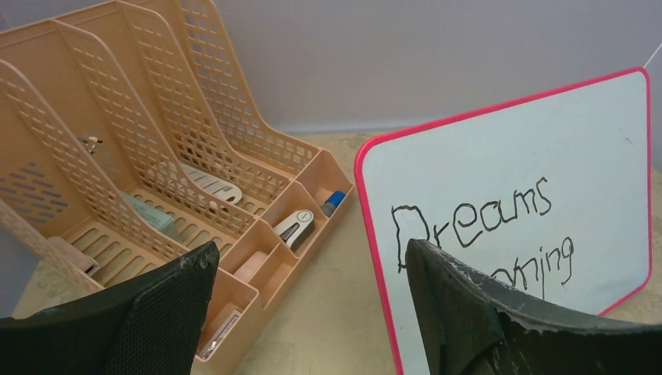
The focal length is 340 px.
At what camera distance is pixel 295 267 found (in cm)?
43.2

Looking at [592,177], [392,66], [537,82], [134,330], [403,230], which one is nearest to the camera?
[134,330]

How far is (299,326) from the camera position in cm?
42.2

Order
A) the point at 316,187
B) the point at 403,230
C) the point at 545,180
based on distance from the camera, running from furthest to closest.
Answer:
the point at 316,187, the point at 545,180, the point at 403,230

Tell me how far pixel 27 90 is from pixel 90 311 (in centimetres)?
35.4

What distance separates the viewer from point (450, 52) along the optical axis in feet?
2.082

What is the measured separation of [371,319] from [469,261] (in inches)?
6.68

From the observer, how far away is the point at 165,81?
0.478 metres

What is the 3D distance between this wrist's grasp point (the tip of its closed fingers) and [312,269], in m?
0.341

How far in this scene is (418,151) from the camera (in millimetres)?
283

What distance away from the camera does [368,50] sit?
60.6 cm

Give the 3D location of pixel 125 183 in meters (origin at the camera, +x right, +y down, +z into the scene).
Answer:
(-0.334, -0.012, 0.527)

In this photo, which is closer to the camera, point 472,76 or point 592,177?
point 592,177

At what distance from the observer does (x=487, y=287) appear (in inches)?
3.71

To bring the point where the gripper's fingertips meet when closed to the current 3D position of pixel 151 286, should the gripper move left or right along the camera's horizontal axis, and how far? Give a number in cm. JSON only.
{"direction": "left", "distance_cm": 4.2}

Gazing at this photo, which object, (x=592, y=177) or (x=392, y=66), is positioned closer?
(x=592, y=177)

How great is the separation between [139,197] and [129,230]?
0.101 m

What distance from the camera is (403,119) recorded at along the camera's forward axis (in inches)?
29.07

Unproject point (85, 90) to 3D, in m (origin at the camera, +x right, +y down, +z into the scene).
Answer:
(-0.316, -0.126, 0.418)

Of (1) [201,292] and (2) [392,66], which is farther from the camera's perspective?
(2) [392,66]

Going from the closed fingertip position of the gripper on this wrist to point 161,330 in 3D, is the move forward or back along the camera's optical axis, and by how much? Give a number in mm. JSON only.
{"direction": "back", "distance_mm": 57}

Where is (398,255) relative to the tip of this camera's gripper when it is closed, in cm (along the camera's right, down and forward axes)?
(6.1, 3.1, 14.0)

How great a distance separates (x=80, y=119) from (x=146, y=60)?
116mm

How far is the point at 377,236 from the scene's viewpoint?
0.277 meters

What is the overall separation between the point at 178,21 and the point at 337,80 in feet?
0.935

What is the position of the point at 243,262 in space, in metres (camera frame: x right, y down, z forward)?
(-0.118, 0.092, 0.426)

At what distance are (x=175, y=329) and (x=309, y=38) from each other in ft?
1.855
